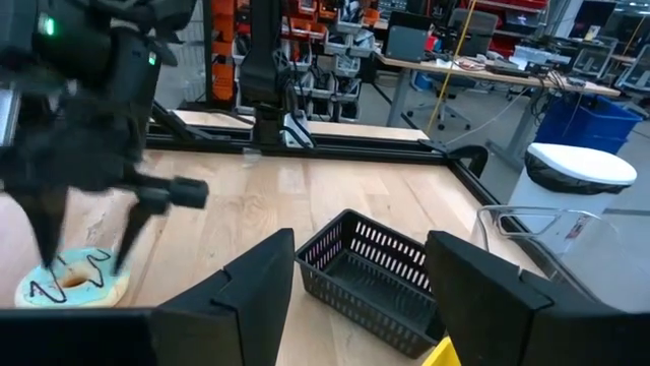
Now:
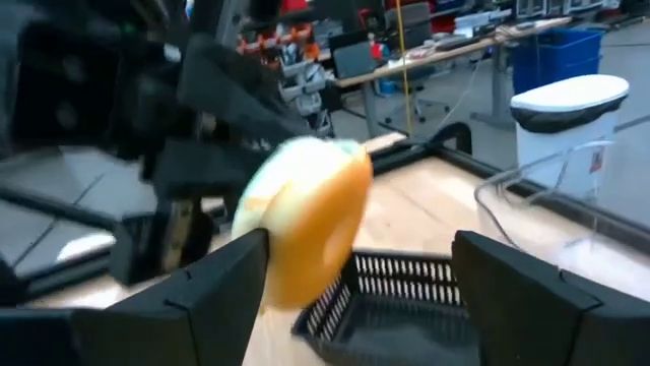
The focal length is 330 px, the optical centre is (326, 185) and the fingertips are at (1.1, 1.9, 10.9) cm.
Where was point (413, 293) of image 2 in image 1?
[393, 266]
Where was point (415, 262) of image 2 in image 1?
[401, 243]
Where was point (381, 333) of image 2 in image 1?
[356, 284]
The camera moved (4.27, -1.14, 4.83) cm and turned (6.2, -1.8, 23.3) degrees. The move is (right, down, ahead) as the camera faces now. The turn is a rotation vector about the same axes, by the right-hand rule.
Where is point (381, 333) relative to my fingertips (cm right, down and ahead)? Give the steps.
Match in image 1: (356, 284)
Lens distortion: small
Corrected for the turn = (356, 284) rotated by (-6.2, 1.8, -23.3) degrees = (413, 301)
Parallax in x = 413 - 381 = 32 px
Pixels from centre = 413 - 326 = 87 px
Depth = (focal length × move right - pixels from centre × move ahead) / parallax = (330 × 4.27 - 87 × 4.83) / 32 = (1409.1 - 420.21) / 32 = 988.89 / 32 = 30.9 cm
Right of the camera ≈ 5.2 cm
Down from the camera ≈ 14.0 cm
Offset = (right, down, depth) - fingertips = (5.2, 14.0, 30.9) - (1.1, 1.9, 10.9) = (4.1, 12.1, 20.0) cm
Between the fingers? no
